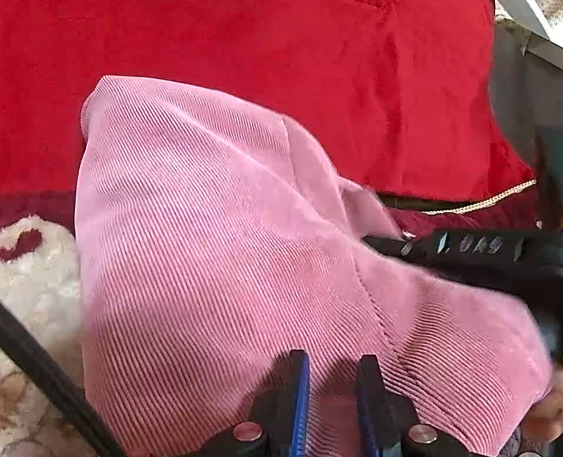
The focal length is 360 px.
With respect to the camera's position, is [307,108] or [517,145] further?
[517,145]

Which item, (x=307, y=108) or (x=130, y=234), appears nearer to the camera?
(x=130, y=234)

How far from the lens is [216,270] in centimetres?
11.4

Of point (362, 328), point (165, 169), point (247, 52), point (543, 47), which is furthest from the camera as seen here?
point (543, 47)

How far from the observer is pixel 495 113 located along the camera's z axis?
69.6 cm

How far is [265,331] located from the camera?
0.107 m

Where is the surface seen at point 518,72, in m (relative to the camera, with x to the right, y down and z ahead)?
(0.598, -0.438, 0.733)

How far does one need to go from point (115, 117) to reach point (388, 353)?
154 mm

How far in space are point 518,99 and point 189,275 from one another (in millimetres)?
955

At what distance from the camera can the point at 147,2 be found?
1.109 feet

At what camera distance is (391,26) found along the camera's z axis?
0.466m

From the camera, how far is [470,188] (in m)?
0.571

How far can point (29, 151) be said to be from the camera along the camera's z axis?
29.7cm

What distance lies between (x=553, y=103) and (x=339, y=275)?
3.089ft

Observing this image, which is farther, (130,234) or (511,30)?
(511,30)

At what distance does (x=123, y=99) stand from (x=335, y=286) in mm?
133

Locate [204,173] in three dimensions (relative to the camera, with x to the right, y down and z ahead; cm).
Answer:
(-3.1, -2.2, 14.0)

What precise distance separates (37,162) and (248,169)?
283mm

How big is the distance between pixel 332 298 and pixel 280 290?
1.8cm

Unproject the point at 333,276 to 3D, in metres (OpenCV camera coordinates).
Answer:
(0.019, 0.017, 0.127)

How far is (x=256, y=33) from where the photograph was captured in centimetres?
39.5

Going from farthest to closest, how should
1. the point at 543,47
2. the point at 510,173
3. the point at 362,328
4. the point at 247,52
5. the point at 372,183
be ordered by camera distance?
1. the point at 543,47
2. the point at 510,173
3. the point at 372,183
4. the point at 247,52
5. the point at 362,328

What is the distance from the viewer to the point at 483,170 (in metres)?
0.589
